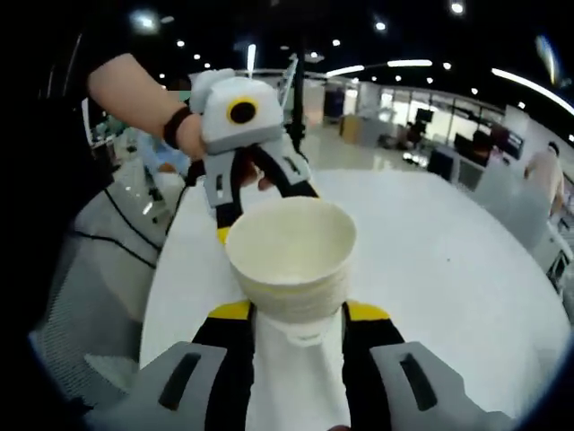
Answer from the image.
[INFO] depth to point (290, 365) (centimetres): 17.5
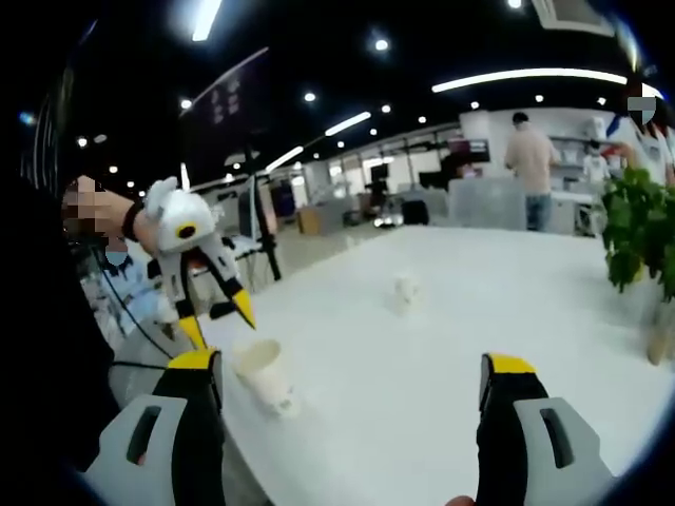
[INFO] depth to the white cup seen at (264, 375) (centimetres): 21.6
